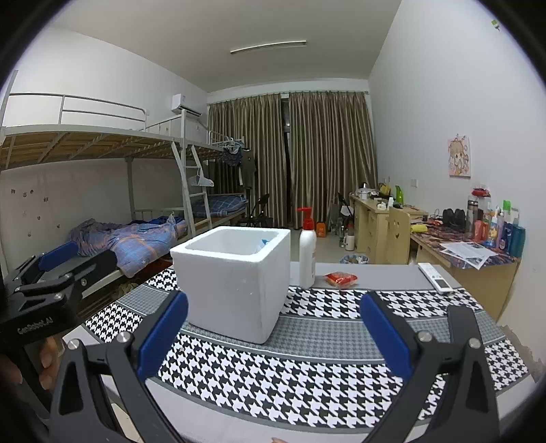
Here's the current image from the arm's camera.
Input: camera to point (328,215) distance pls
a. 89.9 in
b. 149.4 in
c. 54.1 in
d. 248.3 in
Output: b.
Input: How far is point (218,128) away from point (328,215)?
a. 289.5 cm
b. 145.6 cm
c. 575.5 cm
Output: a.
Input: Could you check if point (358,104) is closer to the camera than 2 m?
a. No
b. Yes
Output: a.
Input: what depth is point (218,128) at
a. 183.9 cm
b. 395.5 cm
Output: b.
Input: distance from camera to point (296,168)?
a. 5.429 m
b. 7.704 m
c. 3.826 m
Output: c.
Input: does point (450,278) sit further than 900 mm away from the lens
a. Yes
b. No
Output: b.
